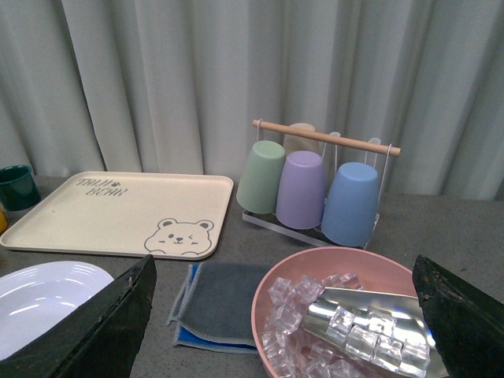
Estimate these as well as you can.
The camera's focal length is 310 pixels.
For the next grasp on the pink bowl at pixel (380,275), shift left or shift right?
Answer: right
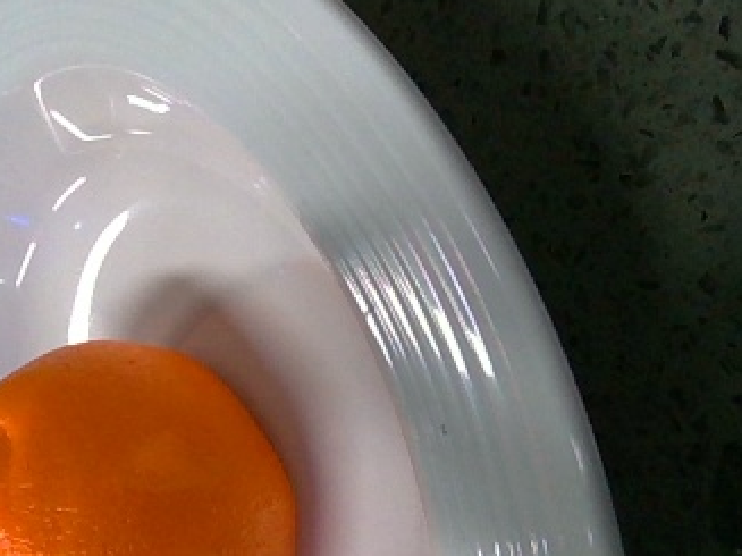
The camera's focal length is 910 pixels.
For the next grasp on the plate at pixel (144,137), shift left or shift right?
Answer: left
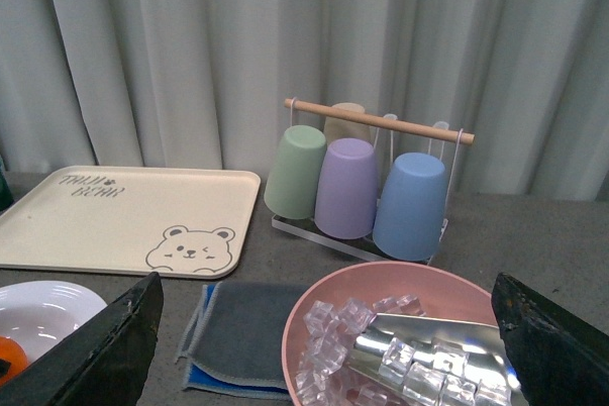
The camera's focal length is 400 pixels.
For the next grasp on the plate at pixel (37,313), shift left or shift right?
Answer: left
